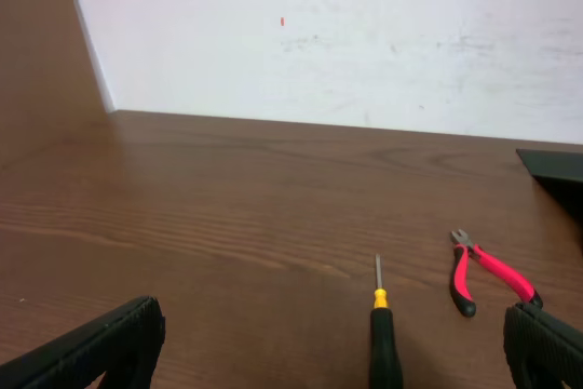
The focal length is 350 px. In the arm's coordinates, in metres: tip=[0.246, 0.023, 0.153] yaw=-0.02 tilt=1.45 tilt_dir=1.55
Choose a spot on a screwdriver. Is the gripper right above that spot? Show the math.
Screwdriver: pixel (387, 371)
Spot straight below the gripper: below the image
Error right in the image ≈ 0.038 m
Error up in the image ≈ 0.076 m
Image right, in the arm's axes = (cos(yaw), sin(yaw)) = (cos(-0.02), sin(-0.02)) = (1.000, -0.020)
Image up, in the arm's axes = (-sin(yaw), cos(yaw)) = (0.020, 1.000)
Move = error right * image right + error up * image up = 0.038 * (1.000, -0.020) + 0.076 * (0.020, 1.000) = (0.040, 0.075) m
Target = tip + move = (0.246, 0.023) + (0.040, 0.075) = (0.286, 0.098) m
Length of the move = sqrt(0.040^2 + 0.075^2) = 0.085 m
Lined up (within 0.02 m)? 0.085 >= 0.02, so no
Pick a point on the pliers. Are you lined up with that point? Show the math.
Pliers: pixel (465, 249)
Spot straight below the gripper: below the image
Error right in the image ≈ 0.132 m
Error up in the image ≈ 0.201 m
Image right, in the arm's axes = (cos(yaw), sin(yaw)) = (cos(-0.02), sin(-0.02)) = (1.000, -0.020)
Image up, in the arm's axes = (-sin(yaw), cos(yaw)) = (0.020, 1.000)
Move = error right * image right + error up * image up = 0.132 * (1.000, -0.020) + 0.201 * (0.020, 1.000) = (0.136, 0.198) m
Target = tip + move = (0.246, 0.023) + (0.136, 0.198) = (0.382, 0.221) m
Length of the move = sqrt(0.136^2 + 0.198^2) = 0.240 m
Lined up (within 0.02 m)? 0.240 >= 0.02, so no
